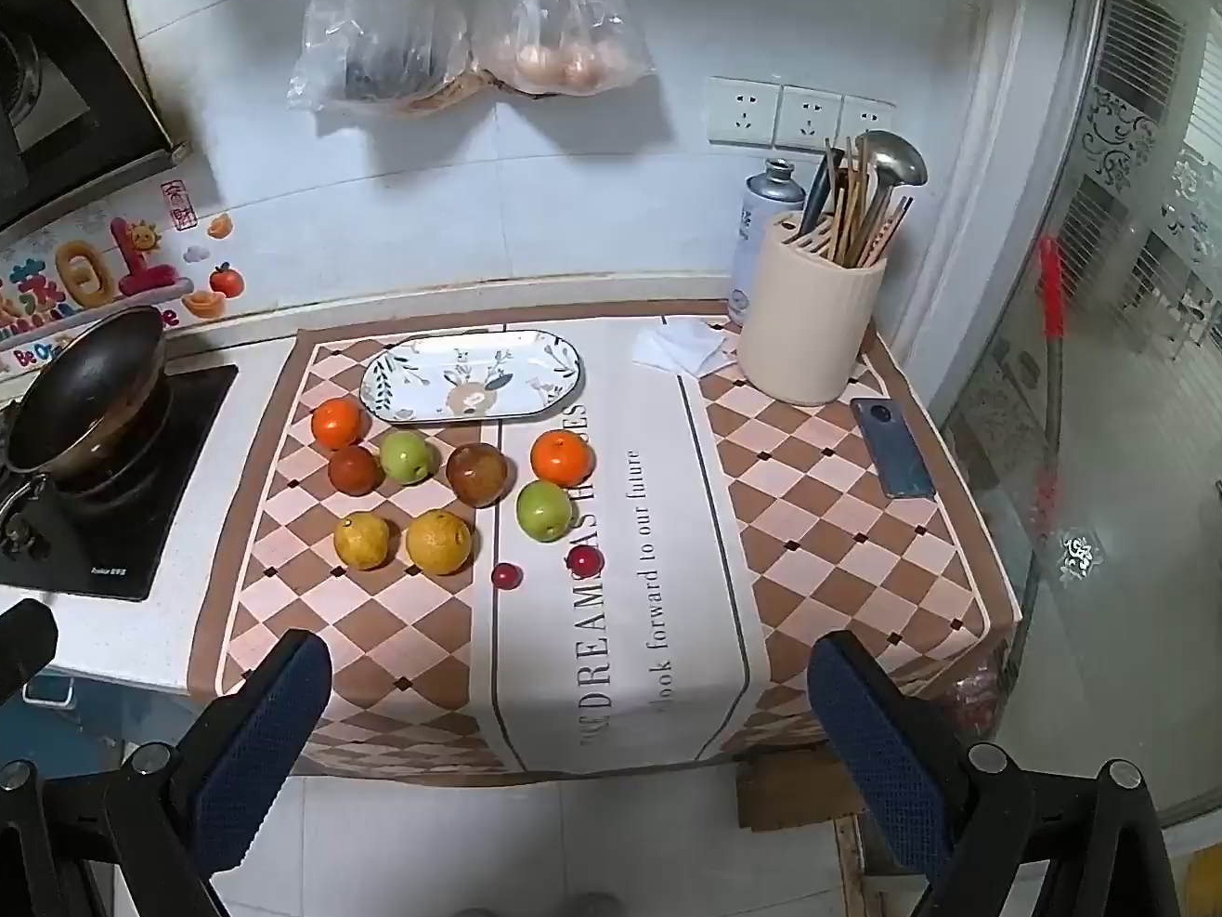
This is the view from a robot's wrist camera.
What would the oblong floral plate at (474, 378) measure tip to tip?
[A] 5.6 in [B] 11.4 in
B
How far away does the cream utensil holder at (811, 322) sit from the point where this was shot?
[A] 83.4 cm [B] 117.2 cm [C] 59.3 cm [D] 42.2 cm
C
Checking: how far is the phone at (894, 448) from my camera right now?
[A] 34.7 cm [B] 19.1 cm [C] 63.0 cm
C
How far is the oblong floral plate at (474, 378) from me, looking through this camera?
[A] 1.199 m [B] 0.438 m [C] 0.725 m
C
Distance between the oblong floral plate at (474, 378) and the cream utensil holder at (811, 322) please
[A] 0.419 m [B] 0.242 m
A
